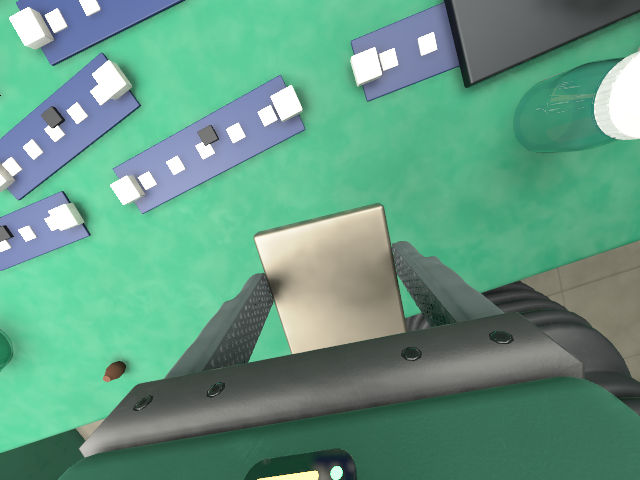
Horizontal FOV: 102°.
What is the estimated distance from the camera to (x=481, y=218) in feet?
1.377

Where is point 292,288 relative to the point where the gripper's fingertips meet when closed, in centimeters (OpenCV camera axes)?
(-2.7, 1.1, 0.0)

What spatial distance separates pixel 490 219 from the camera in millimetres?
420

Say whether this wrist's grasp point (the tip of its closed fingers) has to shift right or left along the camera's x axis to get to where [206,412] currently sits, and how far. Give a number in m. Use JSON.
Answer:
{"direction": "left", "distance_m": 0.034}

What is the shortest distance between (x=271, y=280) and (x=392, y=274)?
8.4 centimetres

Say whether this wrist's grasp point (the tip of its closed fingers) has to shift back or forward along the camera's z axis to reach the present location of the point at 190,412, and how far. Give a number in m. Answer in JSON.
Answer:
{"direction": "back", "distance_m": 0.122}

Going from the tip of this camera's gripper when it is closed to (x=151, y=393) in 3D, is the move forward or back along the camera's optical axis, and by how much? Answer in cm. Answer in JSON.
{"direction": "back", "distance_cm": 11.2}

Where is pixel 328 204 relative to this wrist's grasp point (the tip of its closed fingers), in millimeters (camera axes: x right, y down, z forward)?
(6, -81, 236)

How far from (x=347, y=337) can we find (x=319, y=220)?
0.296 ft

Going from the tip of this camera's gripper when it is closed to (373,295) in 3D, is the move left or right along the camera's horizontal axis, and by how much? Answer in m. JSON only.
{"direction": "right", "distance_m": 0.030}

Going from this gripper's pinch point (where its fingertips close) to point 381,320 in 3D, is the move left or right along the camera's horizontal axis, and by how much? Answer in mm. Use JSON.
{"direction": "right", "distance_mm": 37}

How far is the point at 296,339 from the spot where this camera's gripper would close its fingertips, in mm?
58

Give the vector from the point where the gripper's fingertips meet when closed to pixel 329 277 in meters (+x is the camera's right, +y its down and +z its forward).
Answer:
(-0.001, 0.002, -0.003)

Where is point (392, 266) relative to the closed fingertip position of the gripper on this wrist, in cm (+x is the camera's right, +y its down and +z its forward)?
(4.2, -0.6, -0.6)

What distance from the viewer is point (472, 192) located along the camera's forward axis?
1.342ft

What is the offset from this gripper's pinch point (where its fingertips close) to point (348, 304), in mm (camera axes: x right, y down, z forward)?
(13, 22, 2)

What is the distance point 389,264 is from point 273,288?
0.082 meters

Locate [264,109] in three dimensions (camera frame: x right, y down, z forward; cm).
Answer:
(-8.0, -18.9, 37.7)

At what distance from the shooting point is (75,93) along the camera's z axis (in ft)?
1.249

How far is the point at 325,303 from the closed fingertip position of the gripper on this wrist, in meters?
0.022
